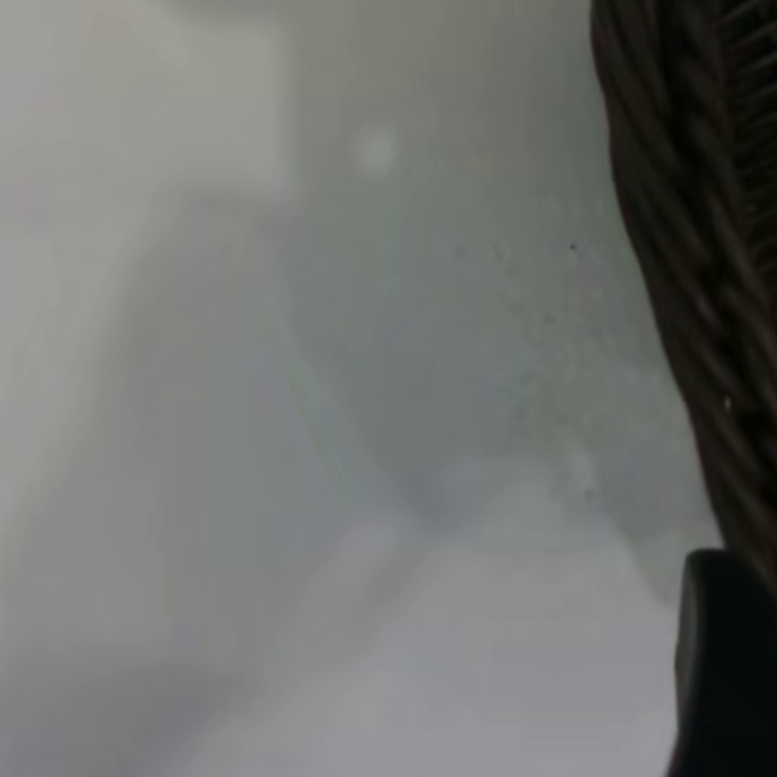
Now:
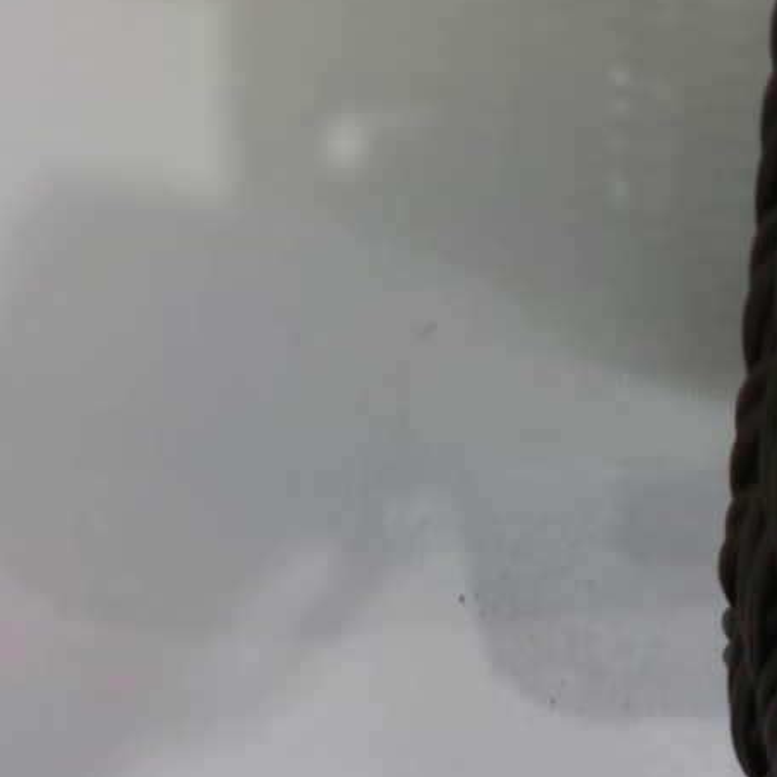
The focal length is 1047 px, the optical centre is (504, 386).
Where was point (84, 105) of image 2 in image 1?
[295, 56]
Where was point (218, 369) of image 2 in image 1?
[391, 286]
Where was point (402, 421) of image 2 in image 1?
[543, 337]
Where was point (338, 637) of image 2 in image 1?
[482, 529]
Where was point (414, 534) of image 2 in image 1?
[550, 439]
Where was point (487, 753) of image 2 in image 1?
[608, 644]
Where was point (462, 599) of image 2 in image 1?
[589, 501]
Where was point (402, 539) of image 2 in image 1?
[539, 444]
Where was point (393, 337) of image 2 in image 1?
[539, 261]
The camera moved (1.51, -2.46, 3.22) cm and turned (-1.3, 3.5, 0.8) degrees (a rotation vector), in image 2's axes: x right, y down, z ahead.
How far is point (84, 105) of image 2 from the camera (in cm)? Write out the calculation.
In image 1: (295, 56)
Lens distortion: small
With the camera's turn undone = (295, 56) rotated by (1.3, -3.5, -0.8) degrees = (221, 28)
Shift in x = 221 - 84 = 137 px
Pixels from centre = 221 - 504 = -283 px
Depth = (focal length · move right - pixels from centre · move ahead) / shift = (1047 · 1.51 - (-283) · 3.22) / 137 = (1580.97 - (-911.26)) / 137 = 2492.23 / 137 = 18.2 cm
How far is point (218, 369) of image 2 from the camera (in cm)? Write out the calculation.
In image 1: (391, 286)
Lens distortion: small
With the camera's turn undone = (391, 286) rotated by (1.3, -3.5, -0.8) degrees = (324, 263)
Shift in x = 324 - 218 = 106 px
Pixels from centre = 324 - 504 = -180 px
Depth = (focal length · move right - pixels from centre · move ahead) / shift = (1047 · 1.51 - (-180) · 3.22) / 106 = (1580.97 - (-579.6)) / 106 = 2160.57 / 106 = 20.4 cm
